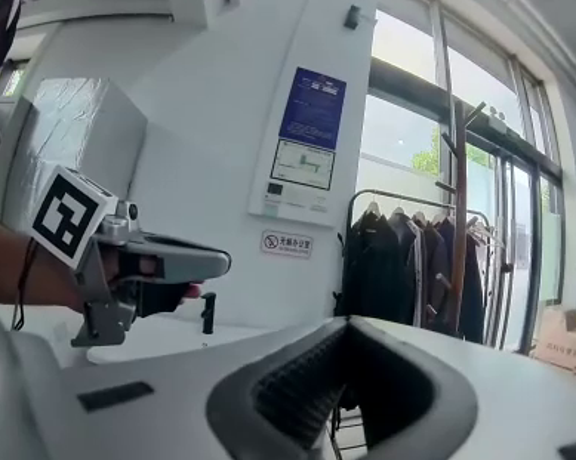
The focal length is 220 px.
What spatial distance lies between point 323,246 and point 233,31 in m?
1.354

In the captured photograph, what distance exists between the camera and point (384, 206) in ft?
3.717

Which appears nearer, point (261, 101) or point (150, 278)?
point (150, 278)

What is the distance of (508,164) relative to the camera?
1590 millimetres

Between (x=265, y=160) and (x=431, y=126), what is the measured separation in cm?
157.2

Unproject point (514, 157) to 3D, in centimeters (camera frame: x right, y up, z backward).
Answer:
(249.4, 79.9, -160.5)

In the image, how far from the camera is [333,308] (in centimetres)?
108.3

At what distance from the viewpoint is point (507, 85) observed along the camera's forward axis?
1.836m

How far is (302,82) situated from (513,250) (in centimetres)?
247.3

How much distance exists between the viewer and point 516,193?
1.608 meters

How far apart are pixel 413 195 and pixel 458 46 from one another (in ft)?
7.764

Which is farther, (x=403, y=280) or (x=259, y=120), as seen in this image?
(x=259, y=120)

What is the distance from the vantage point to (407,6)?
1669mm

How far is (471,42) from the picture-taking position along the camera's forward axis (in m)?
1.794

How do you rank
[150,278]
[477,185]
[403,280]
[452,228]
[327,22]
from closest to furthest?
[150,278]
[403,280]
[452,228]
[327,22]
[477,185]

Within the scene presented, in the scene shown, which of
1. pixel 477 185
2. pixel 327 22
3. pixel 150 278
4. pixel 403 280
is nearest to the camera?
pixel 150 278

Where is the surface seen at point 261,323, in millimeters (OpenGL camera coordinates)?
(-139, -446, -1074)

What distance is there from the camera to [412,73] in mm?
1426

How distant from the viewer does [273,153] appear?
1067 mm

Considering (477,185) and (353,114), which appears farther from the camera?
(477,185)

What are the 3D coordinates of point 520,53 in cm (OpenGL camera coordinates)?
(343.7, 279.0, -162.7)

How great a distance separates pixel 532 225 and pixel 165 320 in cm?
350.6

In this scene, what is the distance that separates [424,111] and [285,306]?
6.169ft
